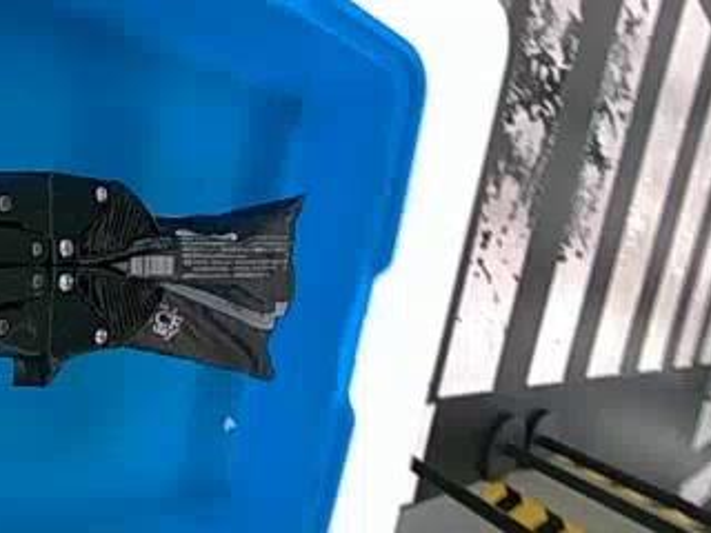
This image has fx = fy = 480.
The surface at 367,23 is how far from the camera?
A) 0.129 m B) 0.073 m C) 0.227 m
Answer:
C) 0.227 m
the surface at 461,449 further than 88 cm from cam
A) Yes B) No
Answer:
A) Yes
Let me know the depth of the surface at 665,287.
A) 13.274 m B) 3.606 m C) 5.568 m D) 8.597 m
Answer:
B) 3.606 m
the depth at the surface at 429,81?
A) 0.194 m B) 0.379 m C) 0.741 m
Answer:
B) 0.379 m
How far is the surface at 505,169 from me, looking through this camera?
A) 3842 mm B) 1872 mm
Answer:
B) 1872 mm
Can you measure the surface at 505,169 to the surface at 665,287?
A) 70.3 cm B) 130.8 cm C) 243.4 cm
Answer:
C) 243.4 cm
